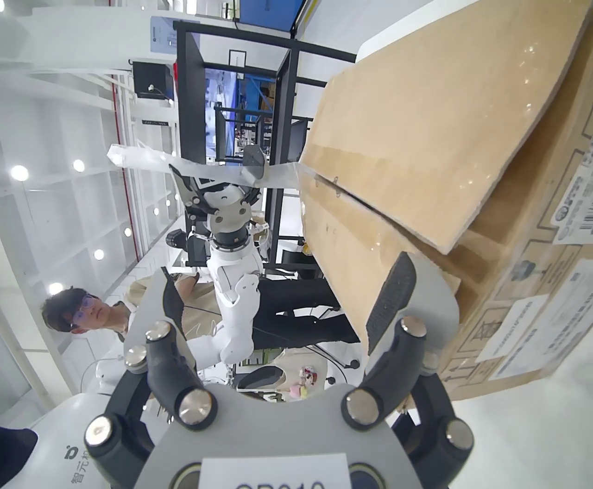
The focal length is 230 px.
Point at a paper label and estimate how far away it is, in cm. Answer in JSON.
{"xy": [307, 471], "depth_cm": 4.8}
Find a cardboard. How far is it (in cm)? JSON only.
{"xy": [462, 90], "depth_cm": 9.7}
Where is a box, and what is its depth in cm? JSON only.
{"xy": [520, 253], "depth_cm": 9.2}
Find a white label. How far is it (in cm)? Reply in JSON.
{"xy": [524, 311], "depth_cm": 11.4}
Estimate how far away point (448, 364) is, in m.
0.12
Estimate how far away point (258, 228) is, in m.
0.42
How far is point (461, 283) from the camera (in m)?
0.11
